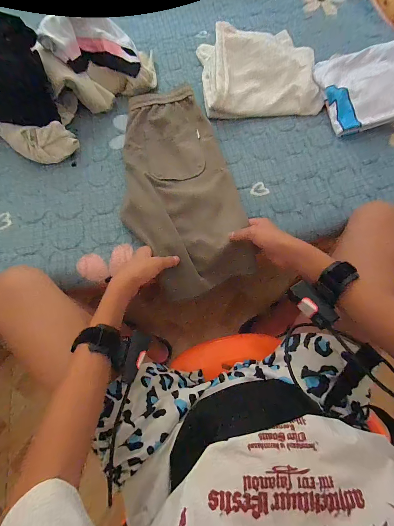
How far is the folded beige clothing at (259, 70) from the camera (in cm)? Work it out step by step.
Opposite edges: (196, 55), (314, 55)
True size ≈ 30.0 cm
Apparent size = 314 - 196 = 118 px
Focal length ≈ 250 px
Distance from the camera = focal length × true size / apparent size = 250 × 30.0 / 118 = 63.6 cm
